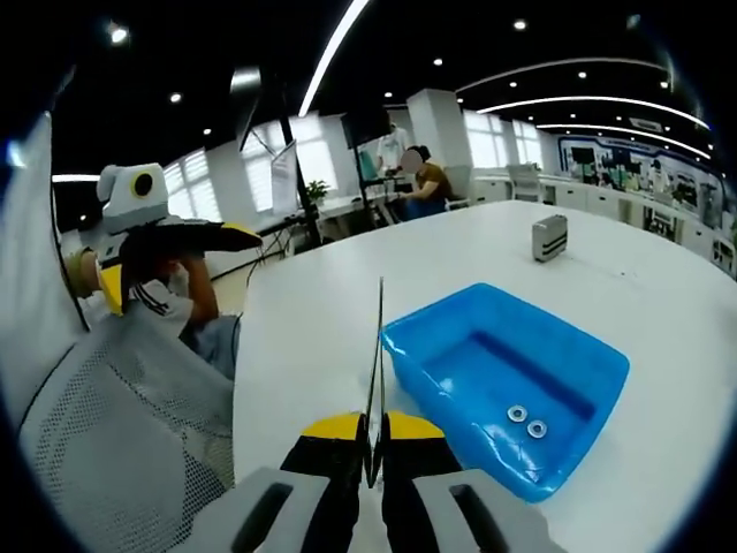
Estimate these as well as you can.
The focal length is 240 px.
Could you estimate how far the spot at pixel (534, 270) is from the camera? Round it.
33 cm
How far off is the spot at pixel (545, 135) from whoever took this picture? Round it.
434 cm
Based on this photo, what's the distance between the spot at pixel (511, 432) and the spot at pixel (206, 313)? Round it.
84 cm
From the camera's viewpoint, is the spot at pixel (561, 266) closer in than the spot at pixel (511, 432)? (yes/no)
no
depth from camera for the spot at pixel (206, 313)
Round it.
67 cm
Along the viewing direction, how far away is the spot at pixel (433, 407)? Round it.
14 cm
